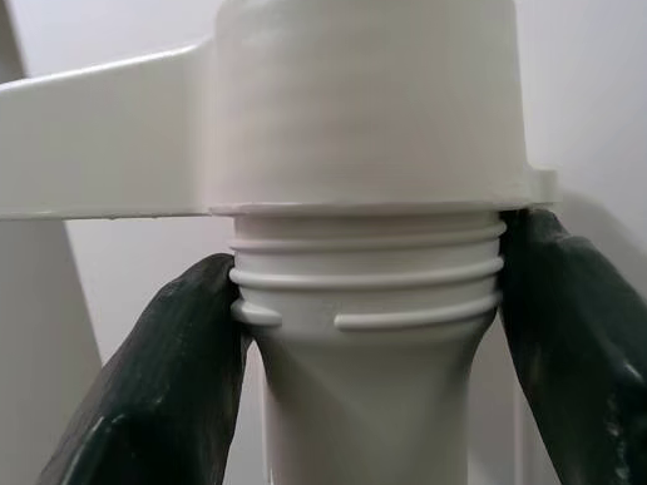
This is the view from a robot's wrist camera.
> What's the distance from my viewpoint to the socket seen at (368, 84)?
0.064 meters.
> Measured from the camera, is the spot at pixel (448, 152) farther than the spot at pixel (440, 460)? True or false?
False.
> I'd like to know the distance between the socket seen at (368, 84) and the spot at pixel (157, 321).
0.043 meters.
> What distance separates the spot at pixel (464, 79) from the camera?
0.067 meters.
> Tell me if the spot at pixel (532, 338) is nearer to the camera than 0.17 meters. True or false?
True.
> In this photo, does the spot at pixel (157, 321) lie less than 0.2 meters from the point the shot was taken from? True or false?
True.
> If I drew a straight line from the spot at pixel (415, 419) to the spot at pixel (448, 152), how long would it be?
0.043 meters.
